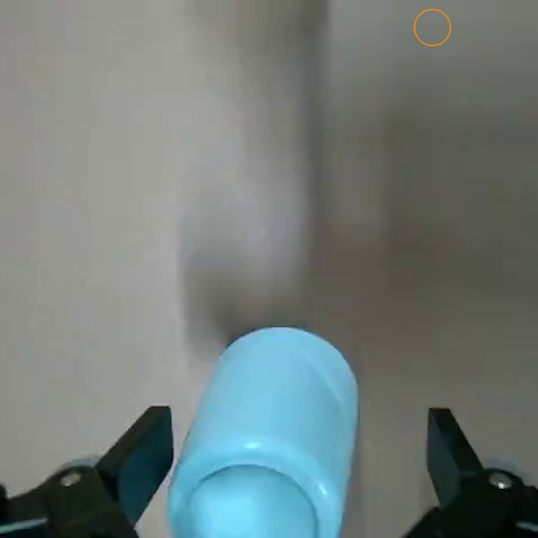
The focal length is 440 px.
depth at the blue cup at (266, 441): 5 inches
